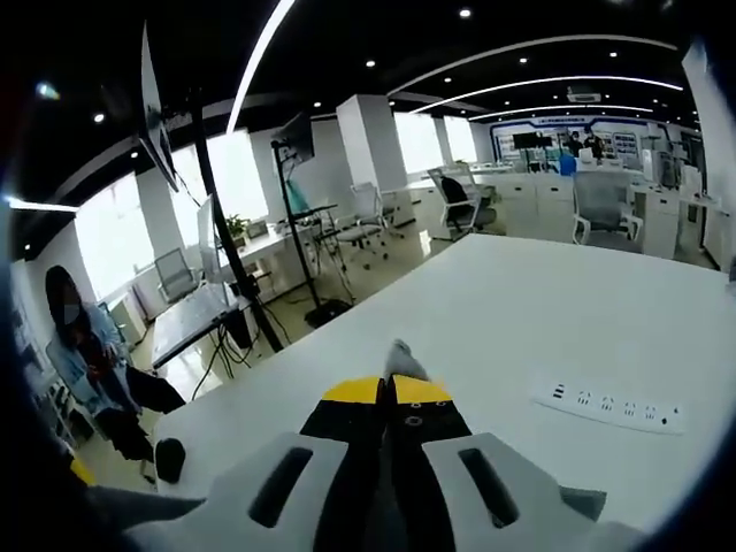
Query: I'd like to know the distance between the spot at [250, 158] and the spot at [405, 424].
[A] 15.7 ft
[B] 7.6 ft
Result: A
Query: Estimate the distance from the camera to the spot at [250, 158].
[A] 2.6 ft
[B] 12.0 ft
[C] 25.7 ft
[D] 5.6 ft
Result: B
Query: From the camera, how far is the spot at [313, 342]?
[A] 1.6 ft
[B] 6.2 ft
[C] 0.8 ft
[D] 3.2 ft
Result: A
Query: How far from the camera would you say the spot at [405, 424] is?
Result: 0.2 ft
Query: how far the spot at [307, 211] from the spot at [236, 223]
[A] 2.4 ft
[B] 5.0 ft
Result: B
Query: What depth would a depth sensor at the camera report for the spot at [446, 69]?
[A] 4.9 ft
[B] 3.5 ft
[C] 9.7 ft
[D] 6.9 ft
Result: C
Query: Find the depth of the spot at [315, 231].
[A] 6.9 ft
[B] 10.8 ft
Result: A
